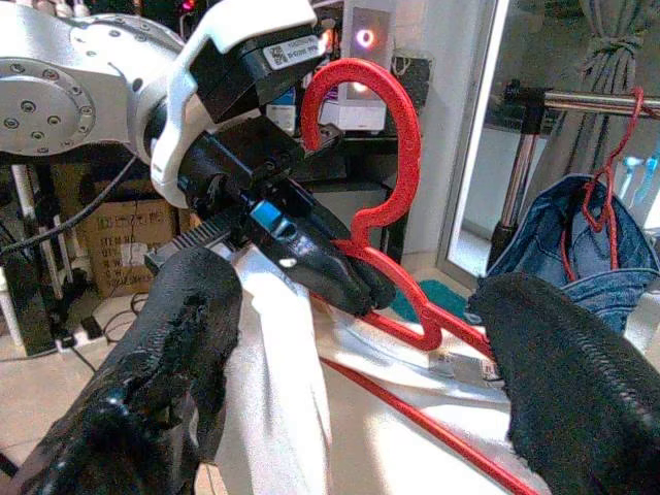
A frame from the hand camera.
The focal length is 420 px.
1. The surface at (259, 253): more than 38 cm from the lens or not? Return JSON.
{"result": false}
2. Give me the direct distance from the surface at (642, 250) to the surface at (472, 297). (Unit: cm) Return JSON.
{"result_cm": 43.2}
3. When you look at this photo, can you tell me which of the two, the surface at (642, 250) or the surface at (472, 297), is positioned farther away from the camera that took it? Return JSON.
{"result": "surface at (642, 250)"}
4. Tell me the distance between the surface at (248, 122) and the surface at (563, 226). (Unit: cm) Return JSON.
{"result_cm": 51.2}
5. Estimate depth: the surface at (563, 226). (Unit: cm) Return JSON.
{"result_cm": 55.9}
